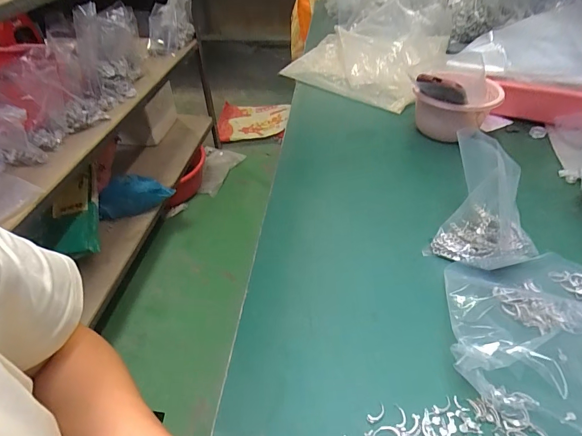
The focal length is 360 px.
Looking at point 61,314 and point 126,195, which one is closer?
point 61,314

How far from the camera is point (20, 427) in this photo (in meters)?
0.196

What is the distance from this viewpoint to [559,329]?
41.6cm

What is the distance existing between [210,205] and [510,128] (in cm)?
124.2

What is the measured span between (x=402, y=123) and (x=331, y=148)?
0.552 ft

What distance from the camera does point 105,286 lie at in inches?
44.95

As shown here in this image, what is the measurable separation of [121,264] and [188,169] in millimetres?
559

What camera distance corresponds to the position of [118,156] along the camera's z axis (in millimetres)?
1619

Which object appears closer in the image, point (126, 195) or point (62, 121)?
point (62, 121)

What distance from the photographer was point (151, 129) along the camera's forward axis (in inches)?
62.14

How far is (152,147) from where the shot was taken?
1637mm

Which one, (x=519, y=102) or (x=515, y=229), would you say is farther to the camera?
(x=519, y=102)

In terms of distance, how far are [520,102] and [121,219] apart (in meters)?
1.200

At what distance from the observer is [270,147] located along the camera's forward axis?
6.304 ft

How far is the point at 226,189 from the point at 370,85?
1071mm

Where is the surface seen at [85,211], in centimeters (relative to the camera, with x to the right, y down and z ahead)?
(-65.5, -2.0, 111.5)

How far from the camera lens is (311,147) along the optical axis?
688 mm

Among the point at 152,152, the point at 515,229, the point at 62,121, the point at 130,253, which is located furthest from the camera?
the point at 152,152

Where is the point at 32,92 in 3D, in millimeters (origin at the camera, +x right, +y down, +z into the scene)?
(-667, -323, 896)

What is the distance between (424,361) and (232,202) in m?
1.358

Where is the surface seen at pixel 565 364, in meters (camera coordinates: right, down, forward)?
(0.278, 0.150, 0.388)

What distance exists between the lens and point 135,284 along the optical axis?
1353 millimetres

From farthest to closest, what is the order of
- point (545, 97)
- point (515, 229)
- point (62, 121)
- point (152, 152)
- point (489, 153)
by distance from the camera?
point (152, 152) → point (62, 121) → point (545, 97) → point (515, 229) → point (489, 153)
